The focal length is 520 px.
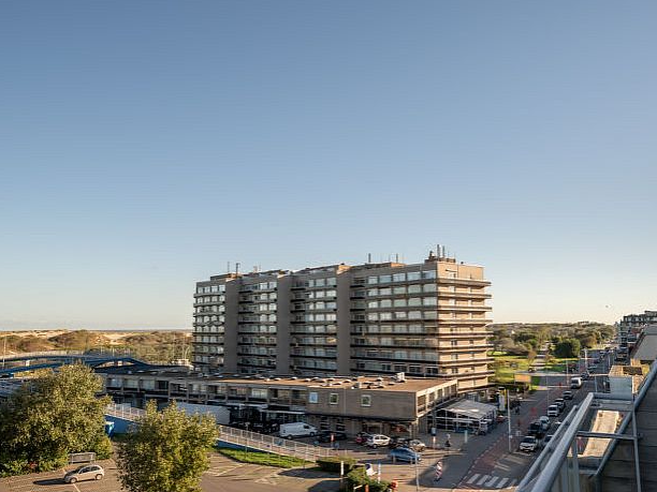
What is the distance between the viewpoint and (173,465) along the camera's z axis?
29.3 m

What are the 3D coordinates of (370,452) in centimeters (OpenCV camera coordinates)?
(403, 1956, 4894)

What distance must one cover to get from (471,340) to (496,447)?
90.4 feet

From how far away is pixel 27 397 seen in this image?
4044cm

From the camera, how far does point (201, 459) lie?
30.2 metres

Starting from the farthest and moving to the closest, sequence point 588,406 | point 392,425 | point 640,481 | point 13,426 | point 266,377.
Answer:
point 266,377 → point 392,425 → point 13,426 → point 640,481 → point 588,406

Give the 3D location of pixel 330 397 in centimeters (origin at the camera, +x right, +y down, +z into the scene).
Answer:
(23, 1679, 5763)

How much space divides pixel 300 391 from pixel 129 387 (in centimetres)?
2993

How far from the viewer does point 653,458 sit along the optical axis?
9370mm

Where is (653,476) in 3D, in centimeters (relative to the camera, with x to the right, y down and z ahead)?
(591, 421, 925)

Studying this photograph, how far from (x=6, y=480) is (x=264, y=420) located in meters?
29.0

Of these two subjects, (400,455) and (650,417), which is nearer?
(650,417)

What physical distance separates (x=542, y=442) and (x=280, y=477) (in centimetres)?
2621

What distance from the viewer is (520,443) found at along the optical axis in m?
50.8

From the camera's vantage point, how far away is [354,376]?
244ft

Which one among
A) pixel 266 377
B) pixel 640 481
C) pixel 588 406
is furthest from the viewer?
pixel 266 377

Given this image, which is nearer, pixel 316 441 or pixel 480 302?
pixel 316 441

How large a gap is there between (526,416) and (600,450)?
56.1 m

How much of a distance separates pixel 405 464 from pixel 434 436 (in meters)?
10.9

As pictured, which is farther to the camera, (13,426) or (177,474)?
(13,426)

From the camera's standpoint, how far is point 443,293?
7315 cm

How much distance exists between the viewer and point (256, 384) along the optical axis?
65350 mm

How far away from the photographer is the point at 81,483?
126ft
